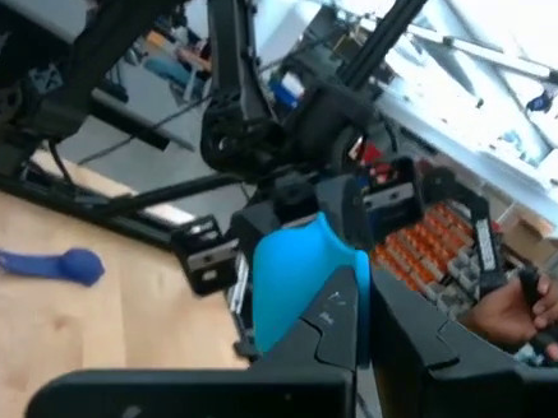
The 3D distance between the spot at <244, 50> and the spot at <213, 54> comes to 0.03 m.
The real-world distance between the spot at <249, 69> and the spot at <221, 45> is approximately 0.04 m.
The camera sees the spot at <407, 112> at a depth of 4.92 m.
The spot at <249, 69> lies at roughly 0.43 m from the camera.
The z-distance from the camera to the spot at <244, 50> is 0.43 m.
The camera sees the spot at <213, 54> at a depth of 0.43 m.
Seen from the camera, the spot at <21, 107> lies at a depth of 0.54 m.
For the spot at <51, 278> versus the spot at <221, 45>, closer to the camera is the spot at <221, 45>.
